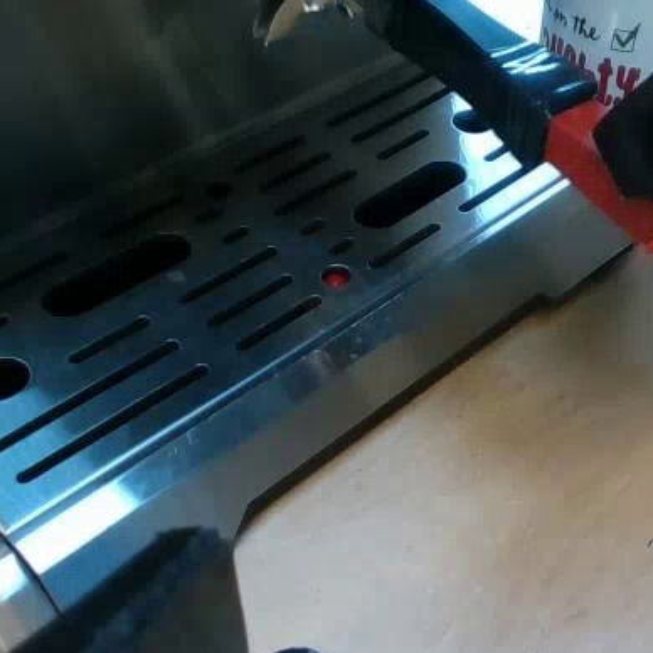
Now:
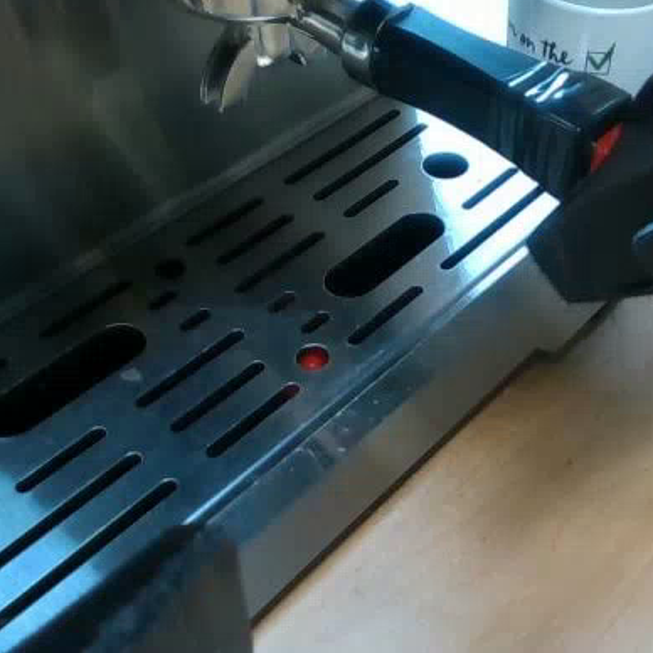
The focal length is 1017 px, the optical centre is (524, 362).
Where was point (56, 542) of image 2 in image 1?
[99, 407]
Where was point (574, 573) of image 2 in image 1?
[554, 491]
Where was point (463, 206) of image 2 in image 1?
[485, 158]
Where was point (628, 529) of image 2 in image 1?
[607, 459]
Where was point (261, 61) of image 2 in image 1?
[308, 7]
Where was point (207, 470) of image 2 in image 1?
[236, 360]
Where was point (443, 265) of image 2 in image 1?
[461, 207]
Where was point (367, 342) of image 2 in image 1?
[386, 267]
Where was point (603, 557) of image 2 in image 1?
[582, 481]
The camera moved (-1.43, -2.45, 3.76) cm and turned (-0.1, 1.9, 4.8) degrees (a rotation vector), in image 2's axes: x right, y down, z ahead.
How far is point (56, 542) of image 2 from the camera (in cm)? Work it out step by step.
In image 1: (99, 407)
Lens distortion: small
With the camera's turn undone = (99, 407) rotated by (0.1, -1.9, -4.8) degrees = (64, 443)
Disparity in y = 443 - 542 = -99 px
Pixels from centre = 443 - 362 = 81 px
Depth = (focal length · move down - pixels from centre · move ahead) / disparity = (1017 · (-2.45) - 81 · 3.76) / (-99) = (-2491.65 - 304.56) / (-99) = -2796.21 / (-99) = 28.2 cm
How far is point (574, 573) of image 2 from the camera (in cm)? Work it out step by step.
In image 1: (554, 491)
Lens distortion: small
With the camera's turn undone = (554, 491) rotated by (0.1, -1.9, -4.8) degrees = (531, 488)
Disparity in y = 488 - 573 = -85 px
Pixels from centre = 488 - 362 = 126 px
Depth = (focal length · move down - pixels from centre · move ahead) / disparity = (1017 · (-2.45) - 126 · 3.76) / (-85) = (-2491.65 - 473.76) / (-85) = -2965.41 / (-85) = 34.9 cm
